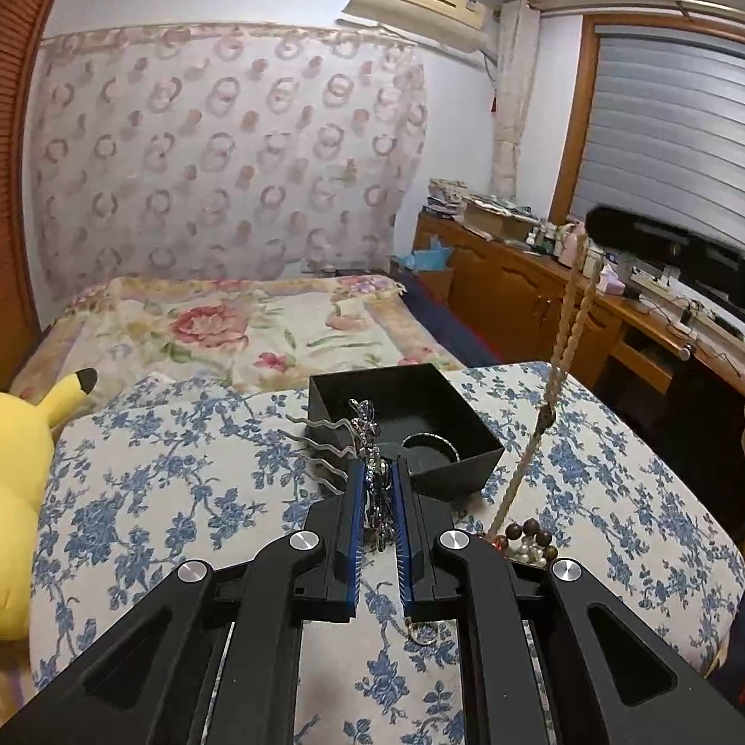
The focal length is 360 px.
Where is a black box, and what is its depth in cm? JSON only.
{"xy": [413, 399], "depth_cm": 38.2}
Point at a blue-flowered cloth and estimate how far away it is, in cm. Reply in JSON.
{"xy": [180, 471], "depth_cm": 27.2}
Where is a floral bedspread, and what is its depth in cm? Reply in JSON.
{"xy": [252, 336], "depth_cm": 102.8}
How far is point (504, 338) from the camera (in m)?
1.740
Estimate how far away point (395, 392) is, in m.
0.368
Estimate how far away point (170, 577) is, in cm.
6.1
